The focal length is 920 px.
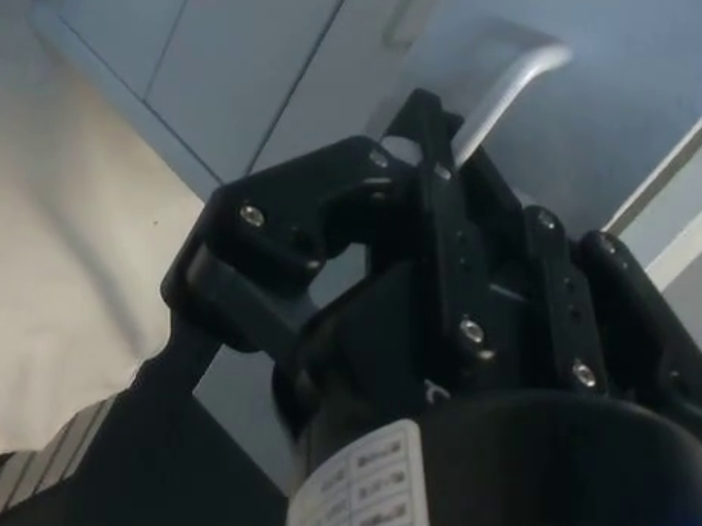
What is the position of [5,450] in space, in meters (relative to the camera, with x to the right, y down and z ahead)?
(-0.344, 0.187, 0.911)

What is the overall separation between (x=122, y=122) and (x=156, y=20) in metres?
0.199

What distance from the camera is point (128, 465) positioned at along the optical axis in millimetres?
1160

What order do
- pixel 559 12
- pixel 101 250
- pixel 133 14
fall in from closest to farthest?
pixel 559 12 < pixel 133 14 < pixel 101 250

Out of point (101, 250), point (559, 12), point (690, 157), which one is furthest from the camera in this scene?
point (101, 250)

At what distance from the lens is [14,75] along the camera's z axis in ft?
1.787

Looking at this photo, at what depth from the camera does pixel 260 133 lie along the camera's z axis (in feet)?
1.473

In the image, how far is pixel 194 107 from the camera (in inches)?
18.49

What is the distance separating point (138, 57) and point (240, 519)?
83.0 centimetres

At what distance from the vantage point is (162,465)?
118.1 centimetres

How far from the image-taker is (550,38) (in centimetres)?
24.6

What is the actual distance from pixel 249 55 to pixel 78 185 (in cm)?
28.1

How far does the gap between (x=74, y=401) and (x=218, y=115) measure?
23.17 inches

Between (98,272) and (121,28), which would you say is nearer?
(121,28)

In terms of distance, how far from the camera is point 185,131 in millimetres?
478

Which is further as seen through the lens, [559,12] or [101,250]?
[101,250]

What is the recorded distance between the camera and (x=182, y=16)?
1.503 ft

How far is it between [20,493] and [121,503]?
128 millimetres

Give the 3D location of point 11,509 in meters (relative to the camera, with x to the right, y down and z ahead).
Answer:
(-0.400, 0.291, 1.080)

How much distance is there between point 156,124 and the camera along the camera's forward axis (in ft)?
1.603

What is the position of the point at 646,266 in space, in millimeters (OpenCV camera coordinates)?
(108, 1, 347)

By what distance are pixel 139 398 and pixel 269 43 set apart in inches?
30.11

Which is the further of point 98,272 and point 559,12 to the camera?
point 98,272
